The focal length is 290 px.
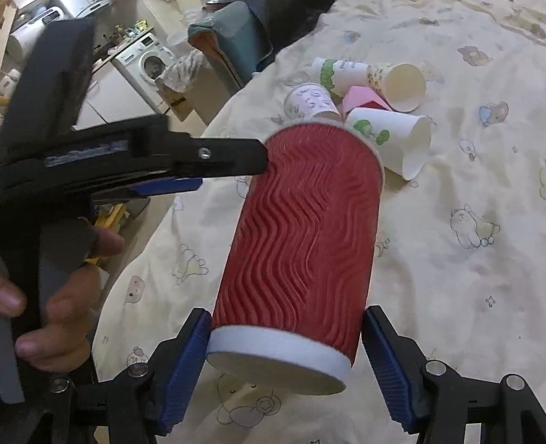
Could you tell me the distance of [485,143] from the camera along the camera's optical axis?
25.9cm

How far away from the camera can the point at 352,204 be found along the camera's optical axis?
12.2 centimetres

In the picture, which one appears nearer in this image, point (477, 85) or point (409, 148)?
point (409, 148)

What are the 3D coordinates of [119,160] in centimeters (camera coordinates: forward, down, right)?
(9.3, -2.3, -5.5)

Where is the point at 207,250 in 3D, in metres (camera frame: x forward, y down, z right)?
(0.339, 0.033, -0.078)

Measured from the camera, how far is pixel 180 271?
0.318 metres

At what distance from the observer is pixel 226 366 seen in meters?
0.107

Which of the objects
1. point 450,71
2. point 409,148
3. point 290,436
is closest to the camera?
point 290,436

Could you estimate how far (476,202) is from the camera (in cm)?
23.1

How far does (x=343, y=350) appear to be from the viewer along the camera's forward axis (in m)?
0.095

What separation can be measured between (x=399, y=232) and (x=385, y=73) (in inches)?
8.63

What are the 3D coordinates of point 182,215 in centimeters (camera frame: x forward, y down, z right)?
(35.6, -0.9, -11.4)

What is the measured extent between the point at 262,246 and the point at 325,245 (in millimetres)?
24

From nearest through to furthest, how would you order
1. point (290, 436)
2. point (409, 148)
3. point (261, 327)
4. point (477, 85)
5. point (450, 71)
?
point (261, 327) → point (290, 436) → point (409, 148) → point (477, 85) → point (450, 71)

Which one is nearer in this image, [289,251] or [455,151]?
[289,251]

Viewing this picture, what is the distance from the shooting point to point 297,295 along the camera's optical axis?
9.7cm

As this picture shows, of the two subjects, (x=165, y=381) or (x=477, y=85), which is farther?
(x=477, y=85)

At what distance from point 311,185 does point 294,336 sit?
0.063m

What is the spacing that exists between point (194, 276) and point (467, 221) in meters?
0.286

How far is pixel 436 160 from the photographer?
0.281 m

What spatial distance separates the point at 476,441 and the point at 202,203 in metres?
0.387

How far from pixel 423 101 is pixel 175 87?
2.621ft

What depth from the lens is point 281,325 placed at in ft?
0.304
